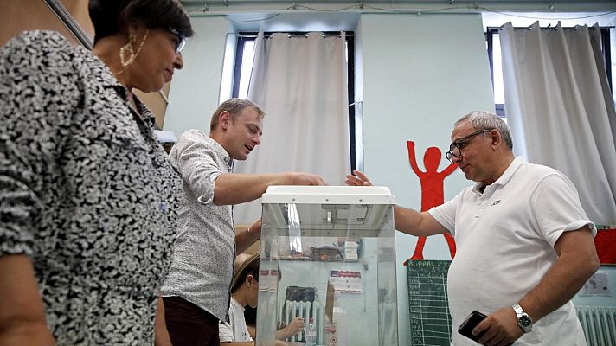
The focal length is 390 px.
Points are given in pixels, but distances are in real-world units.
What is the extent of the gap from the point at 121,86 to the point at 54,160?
0.56 ft

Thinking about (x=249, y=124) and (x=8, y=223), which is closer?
(x=8, y=223)

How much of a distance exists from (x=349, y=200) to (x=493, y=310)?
1.78 ft

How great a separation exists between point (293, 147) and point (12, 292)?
7.79 ft

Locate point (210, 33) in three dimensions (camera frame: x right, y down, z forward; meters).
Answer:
(-0.75, -1.08, 3.04)

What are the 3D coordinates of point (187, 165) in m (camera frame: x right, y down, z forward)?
(-0.33, -0.02, 1.09)

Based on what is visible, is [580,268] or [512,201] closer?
[580,268]

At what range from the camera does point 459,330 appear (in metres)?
1.01

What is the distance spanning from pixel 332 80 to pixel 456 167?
1124 millimetres

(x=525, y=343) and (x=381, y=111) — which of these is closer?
(x=525, y=343)

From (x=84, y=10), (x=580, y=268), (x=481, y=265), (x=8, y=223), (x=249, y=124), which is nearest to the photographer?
(x=8, y=223)

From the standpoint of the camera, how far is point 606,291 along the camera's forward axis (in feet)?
7.71

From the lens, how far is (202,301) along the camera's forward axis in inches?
40.8

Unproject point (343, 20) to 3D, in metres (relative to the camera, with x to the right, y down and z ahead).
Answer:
(0.28, -1.21, 3.12)

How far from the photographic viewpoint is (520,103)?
2.79m

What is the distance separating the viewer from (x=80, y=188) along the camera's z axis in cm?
50

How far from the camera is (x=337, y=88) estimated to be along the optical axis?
296 centimetres

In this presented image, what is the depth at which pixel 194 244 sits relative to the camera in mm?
1072

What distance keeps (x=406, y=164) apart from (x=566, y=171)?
42.2 inches

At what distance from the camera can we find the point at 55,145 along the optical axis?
477 mm

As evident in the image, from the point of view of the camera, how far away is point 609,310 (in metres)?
2.27

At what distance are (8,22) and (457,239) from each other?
1.70 metres

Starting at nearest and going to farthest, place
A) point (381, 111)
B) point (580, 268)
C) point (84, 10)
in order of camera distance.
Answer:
point (580, 268), point (84, 10), point (381, 111)
